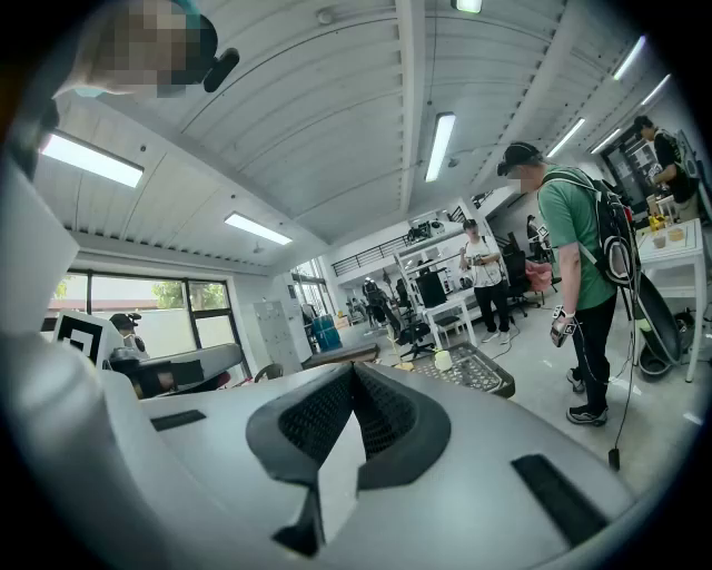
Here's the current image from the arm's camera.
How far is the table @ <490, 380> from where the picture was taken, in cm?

Looks like 61.3 centimetres.

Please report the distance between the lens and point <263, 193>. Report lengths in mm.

It's roughly 1767 millimetres from the lens.

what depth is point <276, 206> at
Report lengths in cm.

Estimated at 200.7 centimetres.

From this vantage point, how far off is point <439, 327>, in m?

It's about 2.546 metres away.

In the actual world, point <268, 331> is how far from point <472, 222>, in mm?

Estimated: 3955 millimetres.

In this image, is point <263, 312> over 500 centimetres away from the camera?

No

